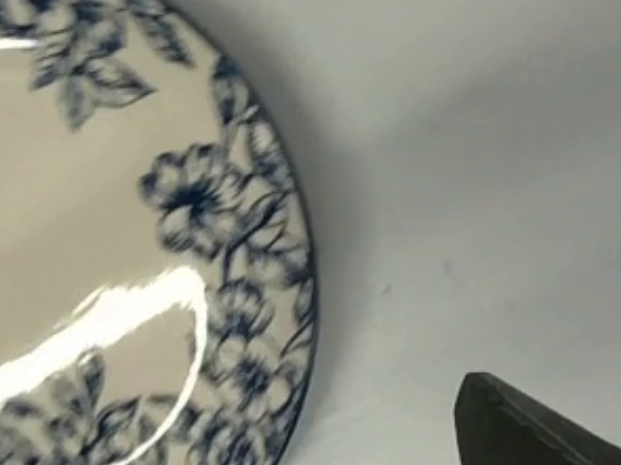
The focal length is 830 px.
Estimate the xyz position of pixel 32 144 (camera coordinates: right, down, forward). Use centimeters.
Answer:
(-9.2, -2.9, 26.8)

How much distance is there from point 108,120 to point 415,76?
0.318 feet

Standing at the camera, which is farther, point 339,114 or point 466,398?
point 339,114

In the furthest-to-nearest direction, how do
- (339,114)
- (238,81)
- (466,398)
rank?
(339,114), (238,81), (466,398)

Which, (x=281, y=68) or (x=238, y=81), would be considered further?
(x=281, y=68)

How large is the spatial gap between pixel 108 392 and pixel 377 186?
112 millimetres

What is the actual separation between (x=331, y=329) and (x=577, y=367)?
3.00 inches

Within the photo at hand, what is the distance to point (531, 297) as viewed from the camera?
0.26 meters

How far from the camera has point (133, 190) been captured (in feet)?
0.87

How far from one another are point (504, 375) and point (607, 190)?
64 mm

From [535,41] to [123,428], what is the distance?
17.9 cm

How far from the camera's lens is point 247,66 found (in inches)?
10.33

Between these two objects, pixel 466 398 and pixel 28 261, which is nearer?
pixel 466 398

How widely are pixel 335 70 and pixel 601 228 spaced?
0.304ft

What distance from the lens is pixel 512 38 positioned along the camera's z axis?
0.823ft

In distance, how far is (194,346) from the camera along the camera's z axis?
0.27 metres

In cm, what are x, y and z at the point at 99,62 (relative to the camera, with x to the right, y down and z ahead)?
(-6.7, -5.4, 25.9)

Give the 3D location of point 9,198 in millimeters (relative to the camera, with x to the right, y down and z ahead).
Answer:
(-101, -11, 271)

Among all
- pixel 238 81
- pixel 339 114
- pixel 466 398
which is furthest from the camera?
pixel 339 114

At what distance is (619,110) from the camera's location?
249mm

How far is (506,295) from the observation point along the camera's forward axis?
258 mm

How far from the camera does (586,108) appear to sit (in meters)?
0.25

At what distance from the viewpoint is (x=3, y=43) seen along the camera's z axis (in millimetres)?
265
